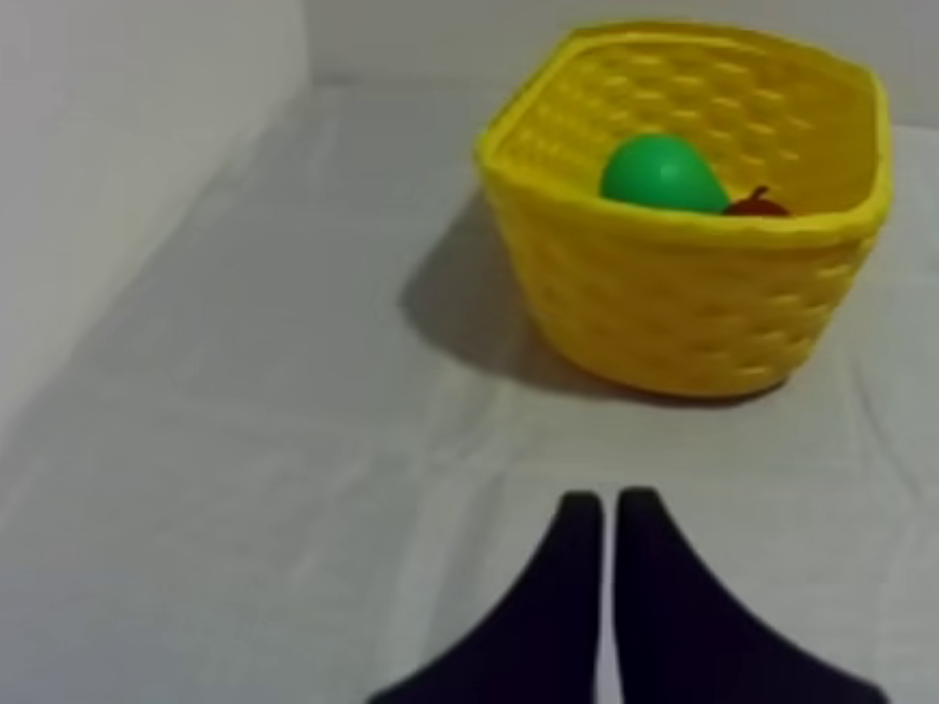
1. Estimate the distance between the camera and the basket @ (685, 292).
Looks like 34.0 cm.
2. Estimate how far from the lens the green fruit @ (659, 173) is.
Its depth is about 42.7 cm.
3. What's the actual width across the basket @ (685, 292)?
Close to 17.0 cm.
